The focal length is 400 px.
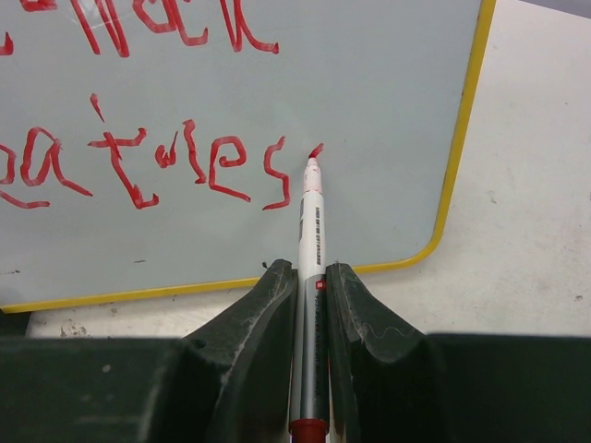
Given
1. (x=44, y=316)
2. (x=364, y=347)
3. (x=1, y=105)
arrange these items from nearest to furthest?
1. (x=364, y=347)
2. (x=1, y=105)
3. (x=44, y=316)

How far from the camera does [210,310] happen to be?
0.840 ft

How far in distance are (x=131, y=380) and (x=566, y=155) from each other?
0.378 meters

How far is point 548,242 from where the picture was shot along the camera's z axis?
0.907 feet

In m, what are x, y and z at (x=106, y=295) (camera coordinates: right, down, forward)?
(-0.109, 0.043, 0.239)

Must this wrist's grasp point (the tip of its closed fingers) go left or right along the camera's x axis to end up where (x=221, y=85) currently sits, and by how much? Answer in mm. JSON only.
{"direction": "left", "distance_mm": 37}

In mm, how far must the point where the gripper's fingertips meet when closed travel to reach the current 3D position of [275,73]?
83

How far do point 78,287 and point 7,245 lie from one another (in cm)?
4.1

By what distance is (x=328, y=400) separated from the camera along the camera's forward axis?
0.100 meters

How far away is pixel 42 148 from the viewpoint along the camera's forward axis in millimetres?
181

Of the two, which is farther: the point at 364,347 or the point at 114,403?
the point at 364,347

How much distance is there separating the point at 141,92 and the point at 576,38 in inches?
17.59

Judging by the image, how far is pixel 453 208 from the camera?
293 millimetres

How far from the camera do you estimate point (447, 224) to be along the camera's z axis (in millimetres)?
286

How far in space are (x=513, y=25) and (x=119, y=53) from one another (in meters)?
0.417

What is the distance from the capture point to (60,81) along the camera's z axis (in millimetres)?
164

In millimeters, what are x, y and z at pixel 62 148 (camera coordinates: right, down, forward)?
(-102, -32, 182)

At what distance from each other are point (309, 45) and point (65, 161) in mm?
121

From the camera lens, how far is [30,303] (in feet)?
0.777

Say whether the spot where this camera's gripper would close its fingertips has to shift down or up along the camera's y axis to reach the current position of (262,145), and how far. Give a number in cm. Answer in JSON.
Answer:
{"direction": "up", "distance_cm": 5.3}

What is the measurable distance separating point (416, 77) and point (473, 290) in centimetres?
15.4

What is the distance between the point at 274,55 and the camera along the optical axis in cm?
16.3

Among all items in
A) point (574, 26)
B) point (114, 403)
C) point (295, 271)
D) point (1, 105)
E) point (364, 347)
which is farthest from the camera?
point (574, 26)

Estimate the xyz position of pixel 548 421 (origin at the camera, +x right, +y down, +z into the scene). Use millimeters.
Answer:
(18, 14, 27)

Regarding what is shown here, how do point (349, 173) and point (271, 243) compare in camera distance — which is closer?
point (349, 173)

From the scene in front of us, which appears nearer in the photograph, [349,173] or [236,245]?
[349,173]

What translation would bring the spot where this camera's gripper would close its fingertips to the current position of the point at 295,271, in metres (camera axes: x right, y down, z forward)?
(-0.006, -0.002, -0.018)
